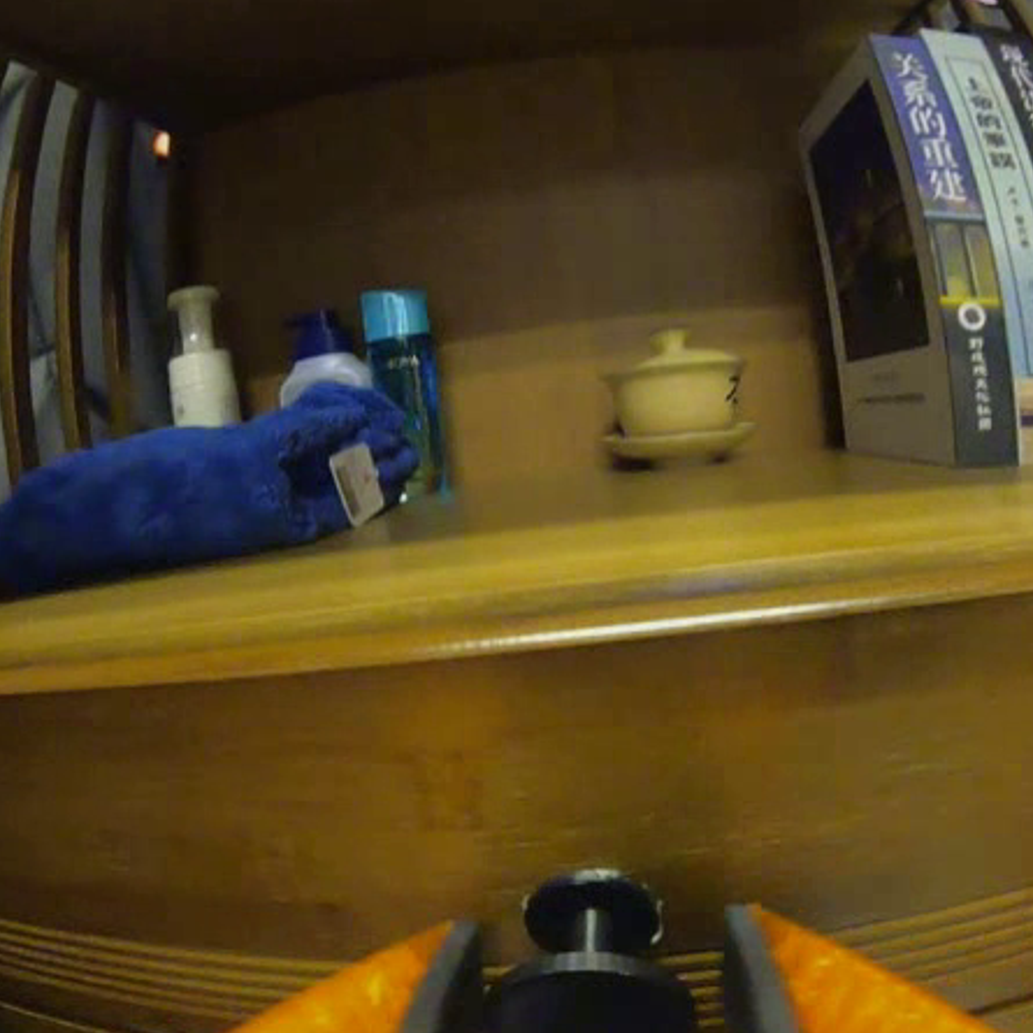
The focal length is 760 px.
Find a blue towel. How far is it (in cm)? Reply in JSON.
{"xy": [177, 495], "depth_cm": 25.6}
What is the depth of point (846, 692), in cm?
14.7
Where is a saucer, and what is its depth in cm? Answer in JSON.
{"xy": [653, 449], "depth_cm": 40.1}
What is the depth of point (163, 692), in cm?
15.0
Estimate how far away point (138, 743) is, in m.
0.154
